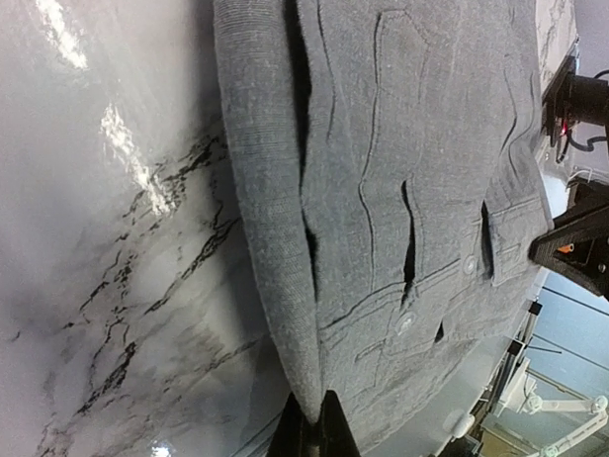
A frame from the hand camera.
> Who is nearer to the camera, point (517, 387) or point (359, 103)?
point (359, 103)
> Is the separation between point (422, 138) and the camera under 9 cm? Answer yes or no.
no
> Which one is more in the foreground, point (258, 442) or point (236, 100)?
point (236, 100)
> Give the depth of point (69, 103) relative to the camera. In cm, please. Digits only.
5.4
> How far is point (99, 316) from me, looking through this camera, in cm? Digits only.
7.1
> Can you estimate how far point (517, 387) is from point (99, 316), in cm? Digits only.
96.7
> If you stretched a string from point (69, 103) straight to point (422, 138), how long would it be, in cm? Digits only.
11.5
